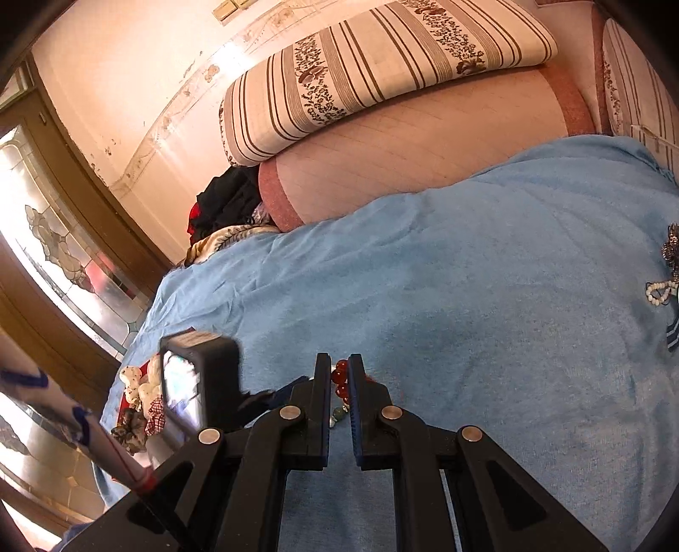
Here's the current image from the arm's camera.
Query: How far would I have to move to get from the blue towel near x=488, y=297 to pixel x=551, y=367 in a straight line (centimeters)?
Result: 9.5 centimeters
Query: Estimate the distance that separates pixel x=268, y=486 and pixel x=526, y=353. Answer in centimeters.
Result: 21.4 centimeters
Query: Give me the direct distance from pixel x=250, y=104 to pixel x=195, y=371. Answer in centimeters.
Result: 56.6 centimeters
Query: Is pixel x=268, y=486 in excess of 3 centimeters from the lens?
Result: Yes
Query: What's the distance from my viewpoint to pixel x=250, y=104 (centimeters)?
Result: 44.2 centimeters
